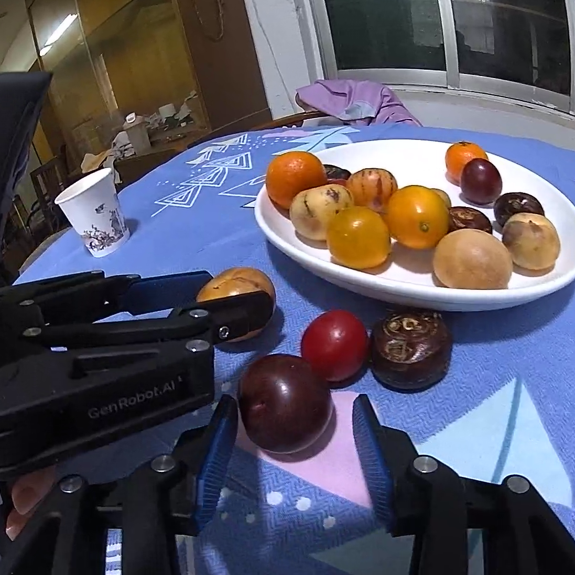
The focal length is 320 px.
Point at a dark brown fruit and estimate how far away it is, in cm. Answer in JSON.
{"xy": [283, 400], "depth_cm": 11.4}
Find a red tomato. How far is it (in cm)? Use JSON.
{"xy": [333, 343], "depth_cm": 13.6}
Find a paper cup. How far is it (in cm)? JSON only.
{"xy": [88, 204], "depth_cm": 26.3}
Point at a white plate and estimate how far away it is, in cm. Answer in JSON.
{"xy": [405, 156], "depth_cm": 29.4}
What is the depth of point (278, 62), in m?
1.064
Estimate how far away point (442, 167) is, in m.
0.282
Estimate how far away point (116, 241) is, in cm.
31.0
